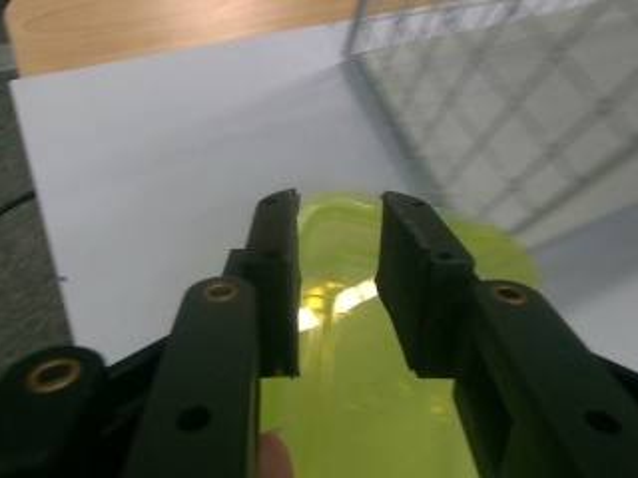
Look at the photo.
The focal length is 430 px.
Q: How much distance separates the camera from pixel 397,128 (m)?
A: 0.261 m
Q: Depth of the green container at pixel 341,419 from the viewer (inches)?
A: 7.7 in
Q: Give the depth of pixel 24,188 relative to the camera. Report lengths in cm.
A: 87.8 cm
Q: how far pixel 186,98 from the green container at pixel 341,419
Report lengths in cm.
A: 19.2 cm
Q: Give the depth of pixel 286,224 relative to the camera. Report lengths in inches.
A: 3.8 in
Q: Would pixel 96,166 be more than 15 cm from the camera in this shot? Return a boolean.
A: true
